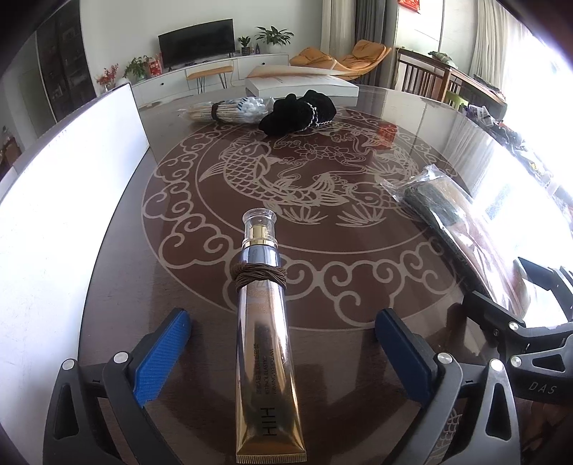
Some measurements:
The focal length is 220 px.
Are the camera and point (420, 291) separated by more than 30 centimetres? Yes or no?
no
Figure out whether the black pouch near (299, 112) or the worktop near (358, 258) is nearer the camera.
the worktop
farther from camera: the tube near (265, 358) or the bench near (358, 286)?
the bench
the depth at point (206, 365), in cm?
10.0 centimetres
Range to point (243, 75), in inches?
77.5 inches
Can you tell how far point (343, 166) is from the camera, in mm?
195 millimetres
